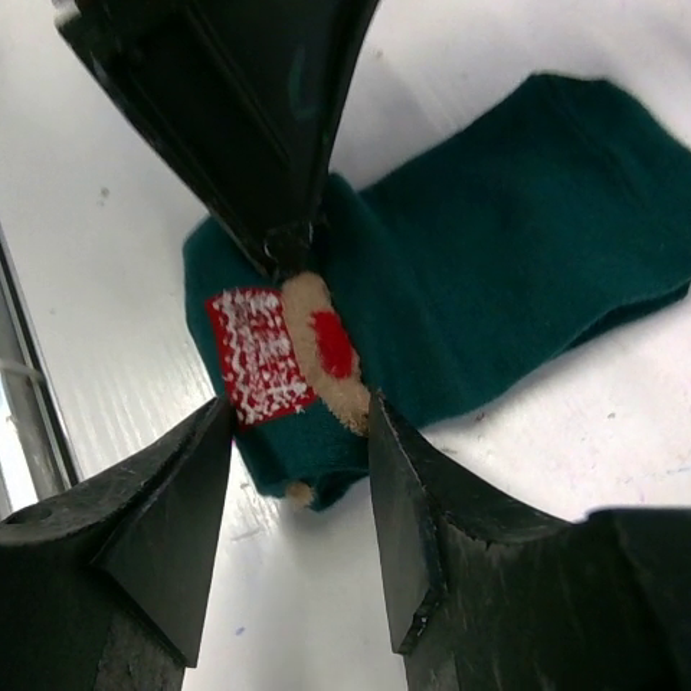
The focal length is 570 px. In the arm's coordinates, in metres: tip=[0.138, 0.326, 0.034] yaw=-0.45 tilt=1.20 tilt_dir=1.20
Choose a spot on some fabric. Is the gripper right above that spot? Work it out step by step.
Fabric: at (562, 219)
Spot straight below the gripper: (296, 412)
Error right in the picture: about 0.077 m
Error up in the picture: about 0.061 m
Picture right, in the arm's axes = (cos(yaw), sin(yaw)) = (cos(-0.45), sin(-0.45)) = (0.900, -0.435)
Picture up, in the arm's axes = (-sin(yaw), cos(yaw)) = (0.435, 0.900)
Move = error right * picture right + error up * picture up = 0.077 * (0.900, -0.435) + 0.061 * (0.435, 0.900) = (0.096, 0.021) m
Target = tip + move = (0.138, 0.326) + (0.096, 0.021) = (0.234, 0.347) m
Distance to move = sqrt(0.096^2 + 0.021^2) = 0.098 m
Lined up (within 0.02 m)? 0.098 >= 0.02, so no
